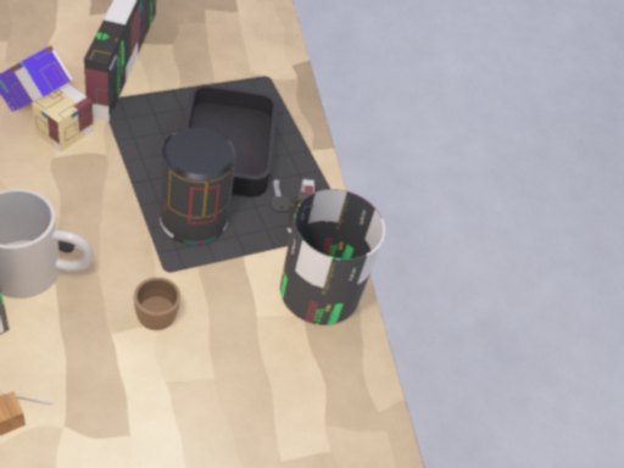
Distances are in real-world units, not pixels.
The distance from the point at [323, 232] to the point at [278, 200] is 9.9 cm.
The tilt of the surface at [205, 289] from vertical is 90 deg.
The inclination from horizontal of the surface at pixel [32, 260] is 90 deg.
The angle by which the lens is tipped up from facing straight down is 40 deg.
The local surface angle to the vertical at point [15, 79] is 0 deg.
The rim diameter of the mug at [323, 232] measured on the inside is 8.6 cm.
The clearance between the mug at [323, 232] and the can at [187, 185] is 6.3 cm.
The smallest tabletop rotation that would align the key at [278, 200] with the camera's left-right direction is 80 deg.
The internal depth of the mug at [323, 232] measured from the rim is 10.9 cm.
